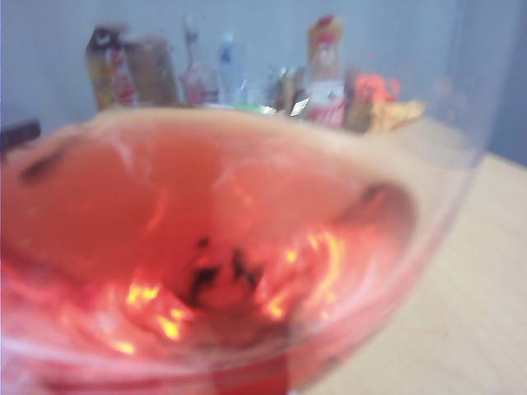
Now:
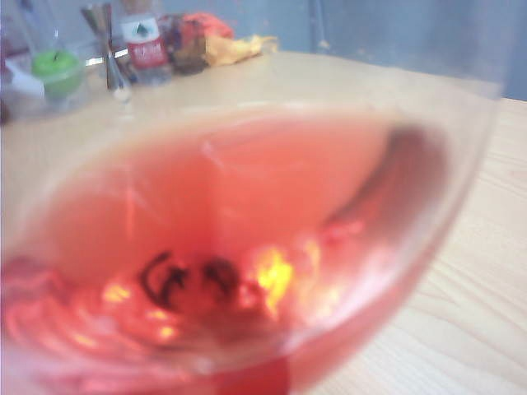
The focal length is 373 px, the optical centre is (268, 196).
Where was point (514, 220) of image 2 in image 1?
out of view
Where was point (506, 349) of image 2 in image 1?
out of view
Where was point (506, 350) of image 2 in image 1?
out of view
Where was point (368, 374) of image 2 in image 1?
out of view
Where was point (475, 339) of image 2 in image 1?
out of view
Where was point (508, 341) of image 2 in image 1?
out of view
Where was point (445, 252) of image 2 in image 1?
out of view
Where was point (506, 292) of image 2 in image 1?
out of view
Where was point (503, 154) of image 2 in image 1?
out of view
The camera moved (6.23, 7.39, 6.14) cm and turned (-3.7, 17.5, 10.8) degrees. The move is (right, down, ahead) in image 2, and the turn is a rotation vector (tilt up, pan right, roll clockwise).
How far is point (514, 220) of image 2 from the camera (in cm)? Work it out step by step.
In image 1: out of view, so can't triangulate
Depth: about 29.1 cm
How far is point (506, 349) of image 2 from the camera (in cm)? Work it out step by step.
In image 1: out of view, so can't triangulate
Depth: about 20.0 cm
